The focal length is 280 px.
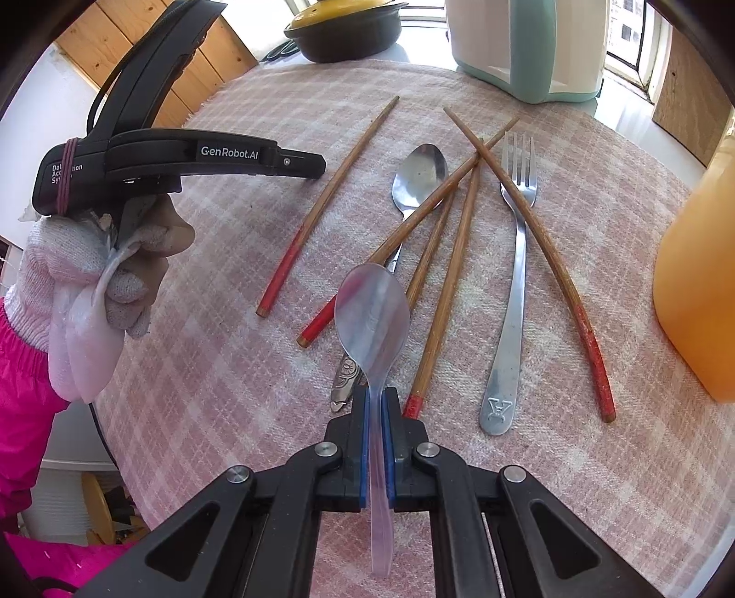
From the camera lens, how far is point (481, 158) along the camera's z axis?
0.512ft

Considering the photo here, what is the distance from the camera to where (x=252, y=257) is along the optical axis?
18.1 centimetres

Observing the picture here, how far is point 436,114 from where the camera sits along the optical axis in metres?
0.181

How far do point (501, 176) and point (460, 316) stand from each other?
9.1 centimetres

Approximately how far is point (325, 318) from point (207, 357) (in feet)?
0.307

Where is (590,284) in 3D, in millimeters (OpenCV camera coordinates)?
(120, -19, 119)

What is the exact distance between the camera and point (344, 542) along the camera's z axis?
0.376 ft

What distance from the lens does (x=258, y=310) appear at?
0.163 meters

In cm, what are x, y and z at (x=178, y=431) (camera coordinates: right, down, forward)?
(-14.0, 8.1, 16.0)

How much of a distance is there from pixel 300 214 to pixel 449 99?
0.545 ft

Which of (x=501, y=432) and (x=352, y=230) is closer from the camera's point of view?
(x=501, y=432)

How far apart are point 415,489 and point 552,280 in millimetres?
122

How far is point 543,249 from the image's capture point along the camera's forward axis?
0.126 m

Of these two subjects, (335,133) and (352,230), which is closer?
(352,230)

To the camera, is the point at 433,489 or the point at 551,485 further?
the point at 551,485

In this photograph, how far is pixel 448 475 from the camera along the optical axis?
0.220 ft

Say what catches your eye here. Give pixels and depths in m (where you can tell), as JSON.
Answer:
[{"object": "checked cloth", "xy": [230, 368], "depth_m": 0.161}, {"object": "clear plastic spoon", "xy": [372, 313]}, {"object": "chopsticks", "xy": [460, 258], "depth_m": 0.140}]

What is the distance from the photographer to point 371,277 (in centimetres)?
13.4
